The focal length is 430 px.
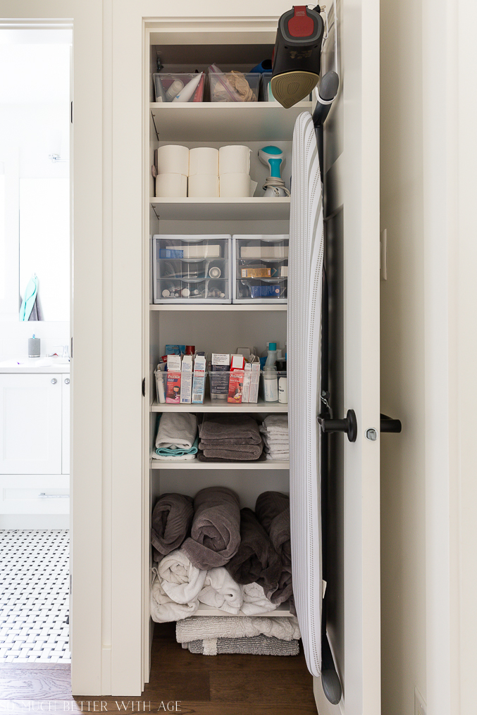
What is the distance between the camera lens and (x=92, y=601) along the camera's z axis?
1.36 metres

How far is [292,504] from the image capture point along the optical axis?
1323 millimetres

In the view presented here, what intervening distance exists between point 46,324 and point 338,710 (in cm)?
265

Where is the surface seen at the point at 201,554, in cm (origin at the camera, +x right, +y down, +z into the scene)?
(-13, 68, 148)

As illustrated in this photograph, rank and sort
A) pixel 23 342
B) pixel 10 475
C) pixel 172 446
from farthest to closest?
pixel 23 342
pixel 10 475
pixel 172 446

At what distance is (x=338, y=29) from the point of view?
1076 millimetres

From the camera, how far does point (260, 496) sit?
180cm

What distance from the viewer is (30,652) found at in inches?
61.6

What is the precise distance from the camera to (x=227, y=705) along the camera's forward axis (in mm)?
1351

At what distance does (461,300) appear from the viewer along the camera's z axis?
2.31ft

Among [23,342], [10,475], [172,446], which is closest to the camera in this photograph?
[172,446]

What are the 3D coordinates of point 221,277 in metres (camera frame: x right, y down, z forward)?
(-0.06, -0.28, 1.51)

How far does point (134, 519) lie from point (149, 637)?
0.47 metres

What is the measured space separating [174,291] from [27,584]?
156cm

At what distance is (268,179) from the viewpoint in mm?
1540

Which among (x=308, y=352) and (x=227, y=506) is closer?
(x=308, y=352)

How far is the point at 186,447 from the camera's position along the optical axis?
5.06 feet

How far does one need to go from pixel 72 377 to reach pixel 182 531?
67cm

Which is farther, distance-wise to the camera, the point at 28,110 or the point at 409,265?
the point at 28,110

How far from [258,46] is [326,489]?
1545 millimetres

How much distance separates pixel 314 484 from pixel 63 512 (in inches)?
77.0

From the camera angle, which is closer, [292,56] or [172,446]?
[292,56]

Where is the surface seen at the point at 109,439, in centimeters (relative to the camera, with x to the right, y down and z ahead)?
(-41, 26, 136)
